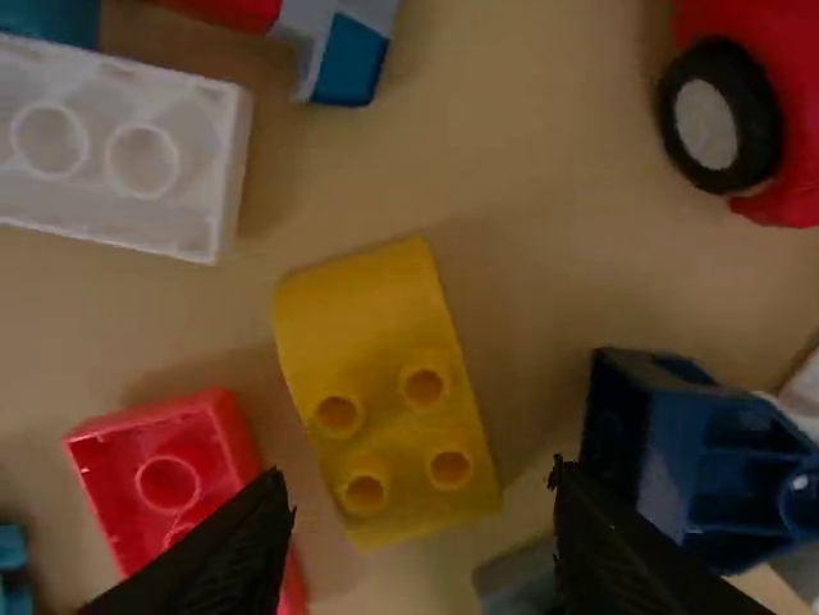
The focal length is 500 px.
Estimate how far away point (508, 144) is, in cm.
10.3
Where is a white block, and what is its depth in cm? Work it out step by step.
Location: (117, 146)
Opposite edges: (96, 241), (132, 61)
Size in pixels = √((132 − 96)² + (241 − 61)²) = 184 px
Physical size ≈ 3.2 cm
Depth = focal length × physical size / size in pixels = 500 × 3.2 / 184 = 8.7 cm
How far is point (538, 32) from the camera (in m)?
0.10
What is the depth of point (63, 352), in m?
0.11
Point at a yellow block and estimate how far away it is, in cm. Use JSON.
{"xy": [385, 386], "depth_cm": 9.4}
